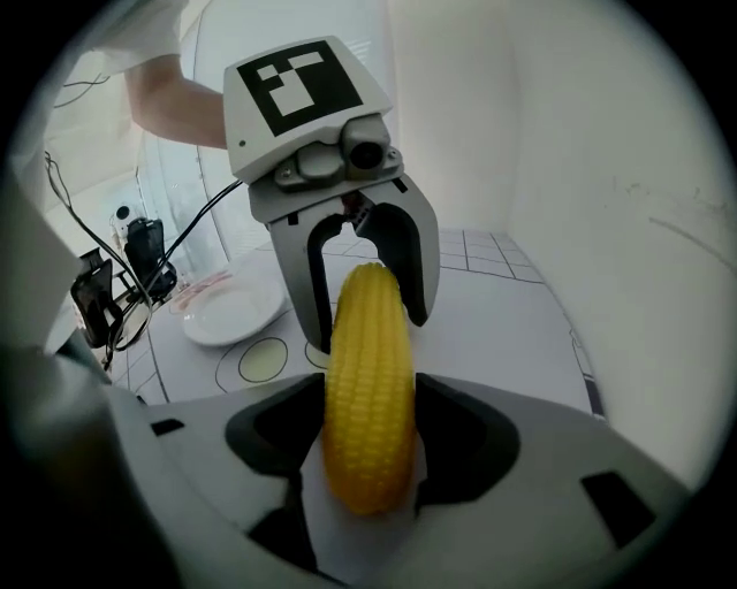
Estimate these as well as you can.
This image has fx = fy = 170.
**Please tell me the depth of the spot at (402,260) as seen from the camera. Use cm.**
It's 13.6 centimeters away.

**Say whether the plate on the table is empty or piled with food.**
The plate looks mostly empty, with no pile of food on it.

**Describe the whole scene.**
A fisheye view shows a yellow ear of corn held upright between dark gripper fingers, with a second grey and white gripper just behind it. A white plate sits to the left on a light surface with printed lines and circles. A person's arm and some black devices with cables are on the left, and a plain pale wall is on the right.

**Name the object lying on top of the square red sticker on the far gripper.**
The square marker on the far gripper is black and white, not red, and no object is lying on it.

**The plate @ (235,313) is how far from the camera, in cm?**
The plate @ (235,313) sits about 17.4 centimeters away.

